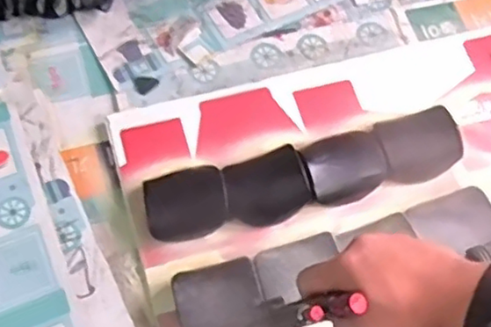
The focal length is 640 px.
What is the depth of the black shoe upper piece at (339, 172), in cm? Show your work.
Endpoints: (311, 181), (385, 156)
Physical size ~ 9.3 cm
Size in pixels = sqrt((385 - 311)**2 + (181 - 156)**2) = 78 px
Distance from the camera = focal length * physical size / size in pixels = 640 * 9.3 / 78 = 76.3 cm
